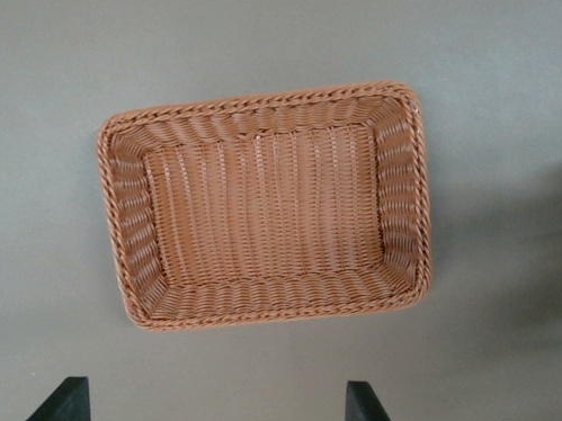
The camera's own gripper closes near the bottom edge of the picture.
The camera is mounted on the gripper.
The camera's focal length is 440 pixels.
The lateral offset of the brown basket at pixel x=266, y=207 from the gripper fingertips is 0.035 m to the right.
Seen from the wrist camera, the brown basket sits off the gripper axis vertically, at 0.069 m up.
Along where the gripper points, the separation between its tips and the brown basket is 0.376 m.
